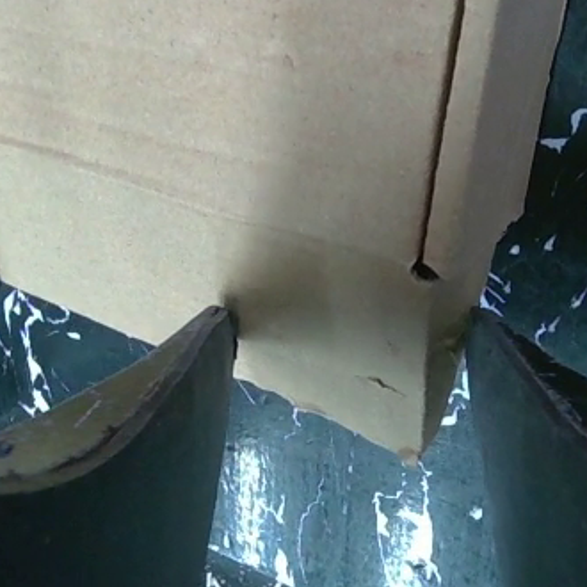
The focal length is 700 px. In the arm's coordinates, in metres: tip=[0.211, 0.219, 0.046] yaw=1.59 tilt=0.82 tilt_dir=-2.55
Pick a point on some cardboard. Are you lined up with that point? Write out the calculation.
Cardboard: pixel (173, 61)
Where the gripper would land if it went straight down: (352, 329)
Gap right in the picture: about -0.024 m
Gap up in the picture: about 0.056 m
Picture right, in the arm's axes = (cos(yaw), sin(yaw)) = (cos(1.59), sin(1.59)) = (-0.019, 1.000)
Picture up, in the arm's axes = (-sin(yaw), cos(yaw)) = (-1.000, -0.019)
Move = gap right * picture right + gap up * picture up = -0.024 * (-0.019, 1.000) + 0.056 * (-1.000, -0.019) = (-0.056, -0.025) m
Goal = tip + move = (0.211, 0.219) + (-0.056, -0.025) = (0.155, 0.194) m
Distance to move = sqrt((-0.056)^2 + (-0.025)^2) = 0.061 m
Lined up (within 0.02 m)? 0.061 >= 0.02, so no
